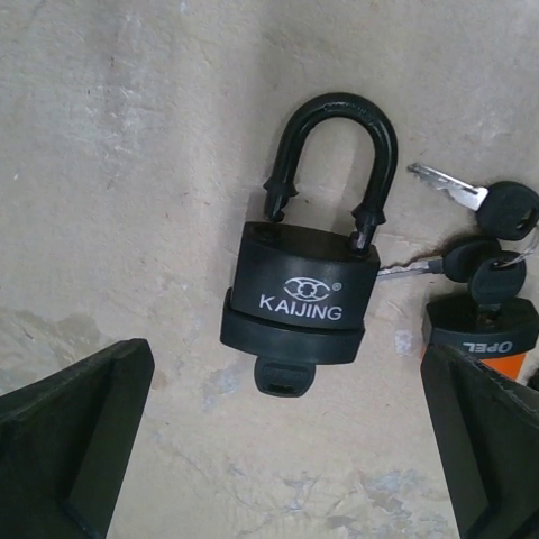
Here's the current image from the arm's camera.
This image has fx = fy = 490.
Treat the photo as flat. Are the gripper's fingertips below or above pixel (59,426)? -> above
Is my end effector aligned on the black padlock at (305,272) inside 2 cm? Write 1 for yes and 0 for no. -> 1
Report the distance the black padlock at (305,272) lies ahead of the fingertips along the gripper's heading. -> 0.037 m
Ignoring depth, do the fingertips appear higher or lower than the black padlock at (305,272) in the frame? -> lower
